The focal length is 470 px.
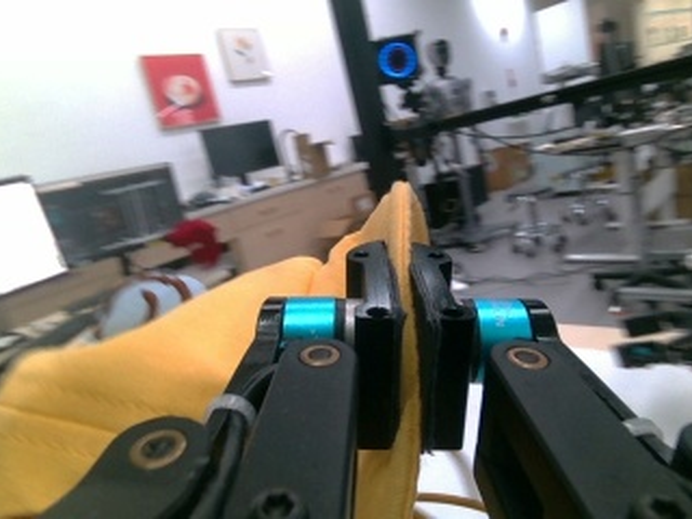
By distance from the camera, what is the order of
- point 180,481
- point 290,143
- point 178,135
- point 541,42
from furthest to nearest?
point 541,42, point 290,143, point 178,135, point 180,481

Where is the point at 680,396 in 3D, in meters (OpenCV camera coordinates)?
(0.365, 0.150, 0.506)

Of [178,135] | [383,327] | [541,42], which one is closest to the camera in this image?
[383,327]

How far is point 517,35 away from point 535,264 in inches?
114.41

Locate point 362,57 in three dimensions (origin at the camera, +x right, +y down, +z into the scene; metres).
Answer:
(0.052, -0.648, 1.500)

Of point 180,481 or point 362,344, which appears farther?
point 362,344

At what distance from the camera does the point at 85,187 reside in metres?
1.762

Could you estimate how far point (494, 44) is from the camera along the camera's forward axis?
4.867m

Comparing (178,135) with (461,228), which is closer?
(178,135)

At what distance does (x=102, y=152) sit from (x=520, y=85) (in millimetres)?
4047

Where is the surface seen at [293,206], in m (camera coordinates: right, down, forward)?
(-0.383, -0.384, 3.413)

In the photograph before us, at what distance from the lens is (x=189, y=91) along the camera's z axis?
11.722 ft

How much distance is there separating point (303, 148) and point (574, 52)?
2797 millimetres

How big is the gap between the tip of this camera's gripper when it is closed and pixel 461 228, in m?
4.083

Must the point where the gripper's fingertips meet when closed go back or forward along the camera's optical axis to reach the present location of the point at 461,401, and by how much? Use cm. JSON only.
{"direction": "back", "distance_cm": 3.0}

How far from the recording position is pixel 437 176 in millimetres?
4082

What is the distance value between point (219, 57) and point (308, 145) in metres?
1.067

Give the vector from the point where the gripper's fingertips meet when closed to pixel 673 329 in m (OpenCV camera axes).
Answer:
(0.324, 0.064, 0.359)

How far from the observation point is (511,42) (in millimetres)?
4758

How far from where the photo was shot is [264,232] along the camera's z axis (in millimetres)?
3221

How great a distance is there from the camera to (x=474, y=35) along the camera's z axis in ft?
16.305

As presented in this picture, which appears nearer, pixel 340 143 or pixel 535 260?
pixel 535 260

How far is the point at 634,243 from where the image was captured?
2.662 m

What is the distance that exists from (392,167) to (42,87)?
2493 millimetres

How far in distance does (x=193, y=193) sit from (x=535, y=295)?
8.140 ft

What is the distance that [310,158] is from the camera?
3.599 m

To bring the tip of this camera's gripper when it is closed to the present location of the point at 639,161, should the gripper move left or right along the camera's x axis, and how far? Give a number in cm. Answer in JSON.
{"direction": "right", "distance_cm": 162.4}
